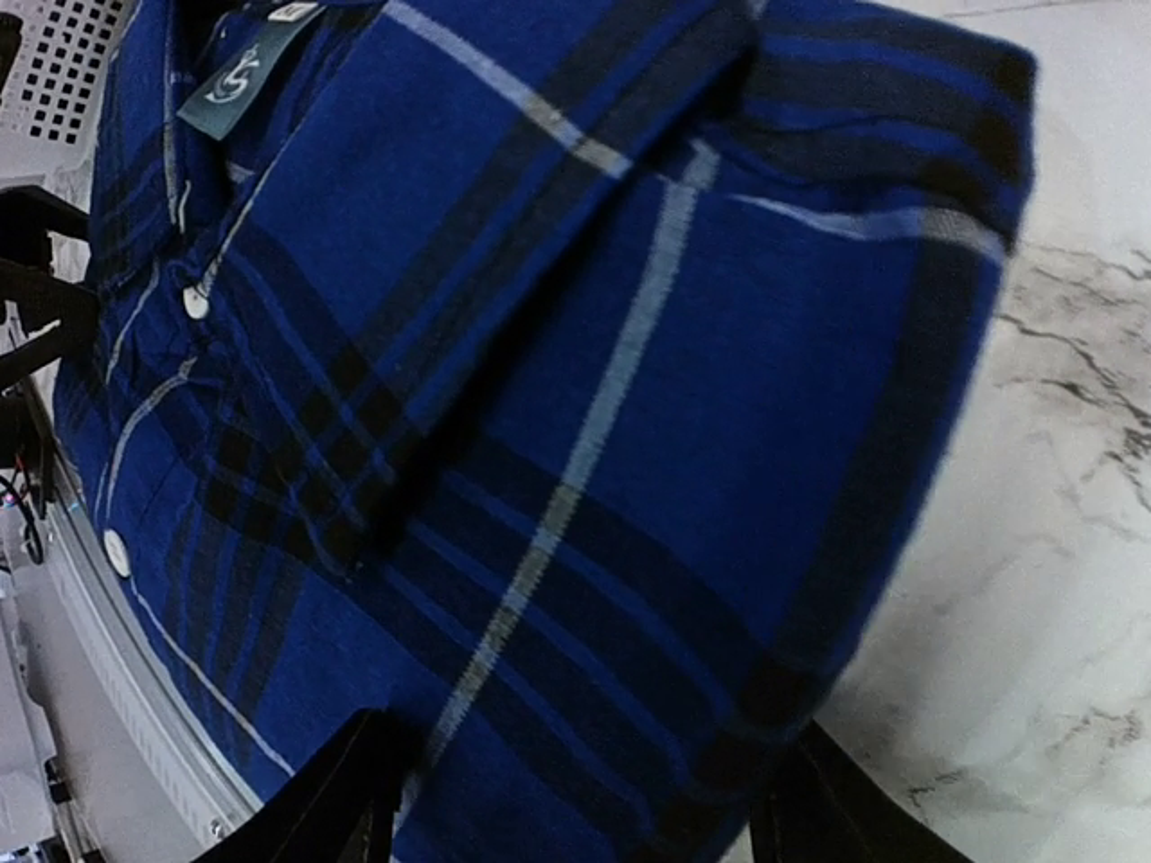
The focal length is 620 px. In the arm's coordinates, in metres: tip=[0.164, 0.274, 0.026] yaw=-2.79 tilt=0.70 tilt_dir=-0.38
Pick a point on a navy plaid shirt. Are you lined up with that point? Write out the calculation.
Navy plaid shirt: pixel (533, 435)
Going straight down, the gripper lands at: (567, 740)
Error right in the picture ≈ 0.004 m
Error up in the picture ≈ 0.051 m
Picture right, in the arm's axes = (cos(yaw), sin(yaw)) = (cos(-2.79), sin(-2.79)) = (-0.939, -0.344)
Picture up, in the arm's axes = (-sin(yaw), cos(yaw)) = (0.344, -0.939)
Move = error right × picture right + error up × picture up = 0.004 × (-0.939, -0.344) + 0.051 × (0.344, -0.939) = (0.014, -0.049) m
New position = tip + move = (0.164, 0.274) + (0.014, -0.049) = (0.178, 0.225) m
Distance to move = √(0.014² + (-0.049)²) = 0.051 m
Lined up (within 0.02 m)? 0.051 ≥ 0.02, so no
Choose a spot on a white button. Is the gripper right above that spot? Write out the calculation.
White button: pixel (117, 556)
Going straight down, the gripper lands at: (567, 740)
Error right in the picture ≈ -0.113 m
Error up in the picture ≈ 0.020 m
Picture right, in the arm's axes = (cos(yaw), sin(yaw)) = (cos(-2.79), sin(-2.79)) = (-0.939, -0.344)
Picture up, in the arm's axes = (-sin(yaw), cos(yaw)) = (0.344, -0.939)
Move = error right × picture right + error up × picture up = -0.113 × (-0.939, -0.344) + 0.020 × (0.344, -0.939) = (0.113, 0.020) m
New position = tip + move = (0.164, 0.274) + (0.113, 0.020) = (0.277, 0.294) m
Distance to move = √(0.113² + 0.020²) = 0.115 m
Lined up (within 0.02 m)? 0.115 ≥ 0.02, so no
